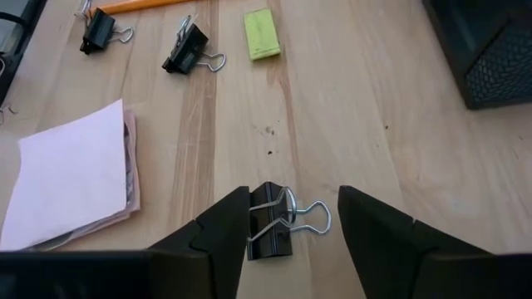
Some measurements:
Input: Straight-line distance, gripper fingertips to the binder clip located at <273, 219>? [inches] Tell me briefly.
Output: Distance is 1.1 inches.
